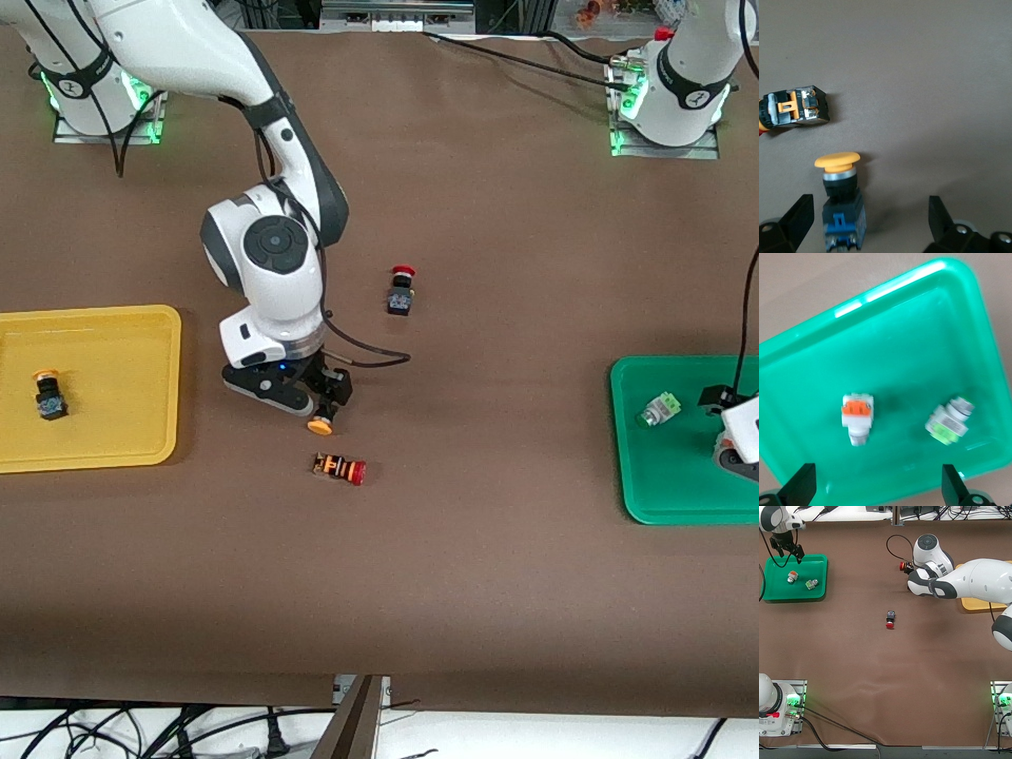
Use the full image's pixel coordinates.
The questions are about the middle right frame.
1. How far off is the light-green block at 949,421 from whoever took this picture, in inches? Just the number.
10
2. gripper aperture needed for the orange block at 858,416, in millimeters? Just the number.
38
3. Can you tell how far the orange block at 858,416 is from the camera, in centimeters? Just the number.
26
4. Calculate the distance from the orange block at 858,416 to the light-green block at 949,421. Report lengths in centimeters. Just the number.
11
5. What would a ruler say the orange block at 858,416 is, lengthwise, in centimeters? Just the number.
7
